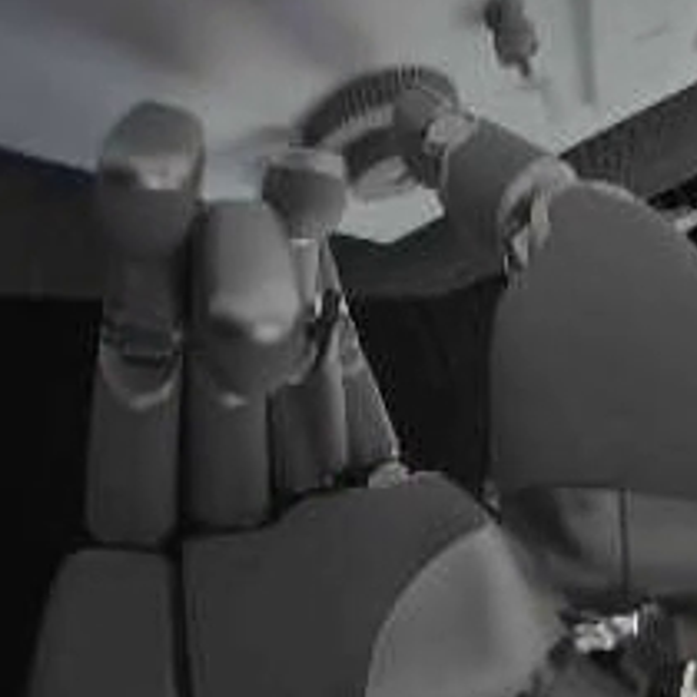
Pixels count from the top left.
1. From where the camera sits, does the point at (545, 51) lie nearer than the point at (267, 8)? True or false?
False.
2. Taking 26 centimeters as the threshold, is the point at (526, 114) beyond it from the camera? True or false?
False.
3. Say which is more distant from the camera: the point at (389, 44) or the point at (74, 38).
The point at (389, 44).
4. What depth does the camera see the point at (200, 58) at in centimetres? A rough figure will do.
10 centimeters.
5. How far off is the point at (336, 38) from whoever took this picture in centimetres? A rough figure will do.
11 centimeters.
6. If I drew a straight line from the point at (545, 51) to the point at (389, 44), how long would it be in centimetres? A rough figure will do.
7 centimeters.
